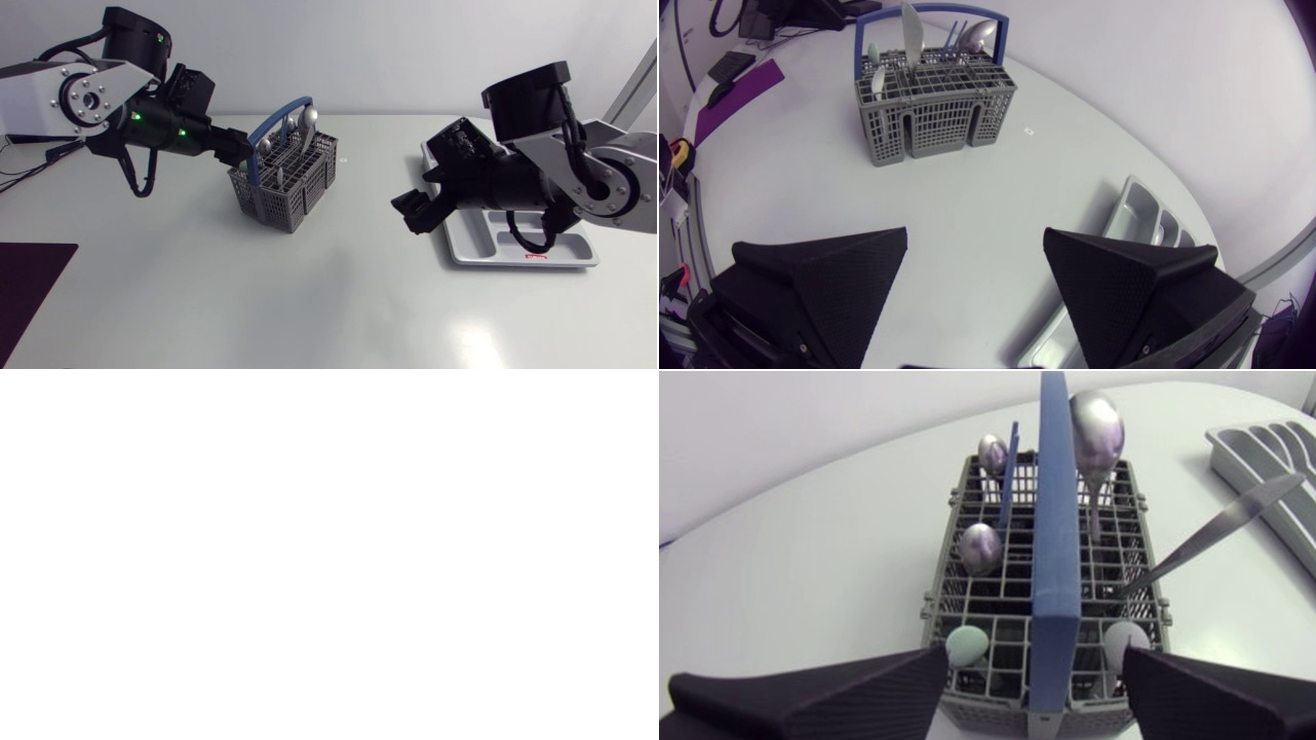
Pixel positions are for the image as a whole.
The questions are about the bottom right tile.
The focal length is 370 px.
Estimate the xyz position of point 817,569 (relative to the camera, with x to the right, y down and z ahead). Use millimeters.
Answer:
(-210, 17, 415)

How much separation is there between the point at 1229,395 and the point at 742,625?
3.241 feet

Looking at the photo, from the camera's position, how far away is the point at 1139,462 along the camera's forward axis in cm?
48.7

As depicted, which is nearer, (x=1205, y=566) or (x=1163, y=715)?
(x=1163, y=715)

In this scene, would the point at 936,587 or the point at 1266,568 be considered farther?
the point at 1266,568

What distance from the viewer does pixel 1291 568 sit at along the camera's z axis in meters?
0.345

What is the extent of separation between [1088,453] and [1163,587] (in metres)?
0.206

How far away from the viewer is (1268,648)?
0.288 metres

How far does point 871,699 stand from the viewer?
66 mm

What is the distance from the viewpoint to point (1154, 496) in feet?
1.443

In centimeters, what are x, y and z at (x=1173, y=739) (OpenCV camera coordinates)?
(4.1, 4.2, 6.7)

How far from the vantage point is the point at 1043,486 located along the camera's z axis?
150 mm

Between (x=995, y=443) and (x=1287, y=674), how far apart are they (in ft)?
1.214

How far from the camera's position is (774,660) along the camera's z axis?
0.343 m

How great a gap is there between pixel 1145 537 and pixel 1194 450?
367 mm

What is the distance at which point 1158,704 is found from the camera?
0.076 m

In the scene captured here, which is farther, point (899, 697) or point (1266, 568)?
point (1266, 568)
